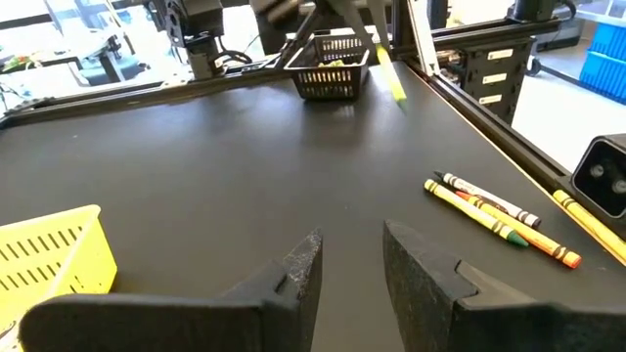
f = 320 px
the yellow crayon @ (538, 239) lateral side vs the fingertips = right
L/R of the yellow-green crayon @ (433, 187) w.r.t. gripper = right
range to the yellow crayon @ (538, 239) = 21 cm
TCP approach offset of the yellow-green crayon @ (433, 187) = 15 cm
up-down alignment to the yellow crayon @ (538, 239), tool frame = down by 5 cm
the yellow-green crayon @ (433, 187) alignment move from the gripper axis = right by 9 cm, down by 4 cm
